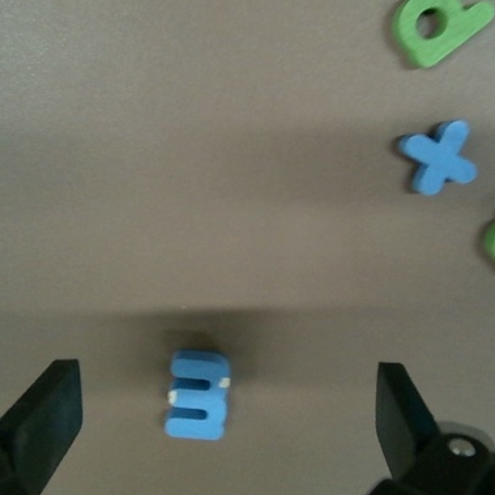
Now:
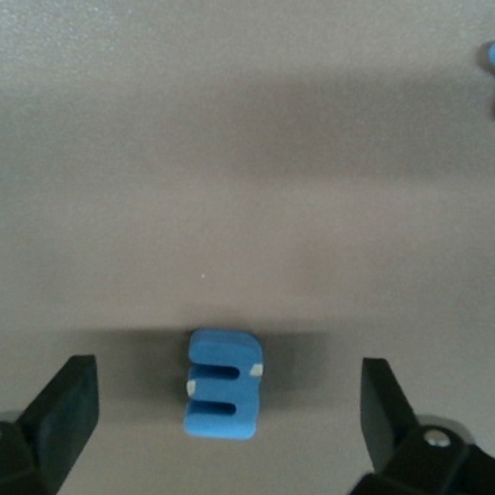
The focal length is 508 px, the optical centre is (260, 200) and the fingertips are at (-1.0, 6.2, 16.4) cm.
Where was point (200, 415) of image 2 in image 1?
[179, 420]
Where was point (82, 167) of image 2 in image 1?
[90, 192]
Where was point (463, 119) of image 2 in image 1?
[381, 190]
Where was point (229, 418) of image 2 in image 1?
[202, 422]
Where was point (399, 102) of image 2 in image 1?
[333, 172]
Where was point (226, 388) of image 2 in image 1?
[200, 397]
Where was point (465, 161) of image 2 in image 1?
[384, 220]
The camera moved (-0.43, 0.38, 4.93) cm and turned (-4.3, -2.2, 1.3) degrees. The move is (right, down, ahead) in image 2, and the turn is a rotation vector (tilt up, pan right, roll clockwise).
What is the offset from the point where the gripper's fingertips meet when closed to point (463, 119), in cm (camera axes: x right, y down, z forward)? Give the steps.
Match in image 1: (381, 190)
Lens distortion: small
Without the rotation = (381, 190) rotated by (4.3, 2.2, -1.3) degrees = (402, 148)
Shift in x = 402 - 463 = -61 px
Pixels from centre = 402 - 260 = 142 px
Depth = (focal length * move right - pixels from centre * move ahead) / shift = (508 * (-0.43) - 142 * 4.93) / (-61) = (-218.44 - 700.06) / (-61) = -918.5 / (-61) = 15.1 cm
Right of the camera = (x - centre x) * depth / focal length = (463 - 260) * 15.1 / 508 = 6.0 cm
Down from the camera = (y - centre y) * depth / focal length = (119 - 200) * 15.1 / 508 = -2.4 cm
From the fingertips = (right, down, depth) - fingertips = (6.0, -2.4, 15.1) - (-1.0, 6.2, 16.4) = (7.0, -8.6, -1.3) cm
Between the fingers? no
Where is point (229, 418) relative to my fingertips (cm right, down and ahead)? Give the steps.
Match in image 1: (202, 422)
Lens distortion: small
Without the rotation = (202, 422) rotated by (4.3, 2.2, -1.3) degrees = (228, 378)
Shift in y = 378 - 418 = -40 px
Pixels from centre = 378 - 200 = 178 px
Depth = (focal length * move down - pixels from centre * move ahead) / shift = (508 * 0.38 - 178 * 4.93) / (-40) = (193.04 - 877.54) / (-40) = -684.5 / (-40) = 17.1 cm
Right of the camera = (x - centre x) * depth / focal length = (229 - 260) * 17.1 / 508 = -1.0 cm
Down from the camera = (y - centre y) * depth / focal length = (418 - 200) * 17.1 / 508 = 7.3 cm
From the fingertips = (right, down, depth) - fingertips = (-1.0, 7.3, 17.1) - (-1.0, 6.2, 16.4) = (0.0, 1.1, 0.7) cm
Between the fingers? maybe
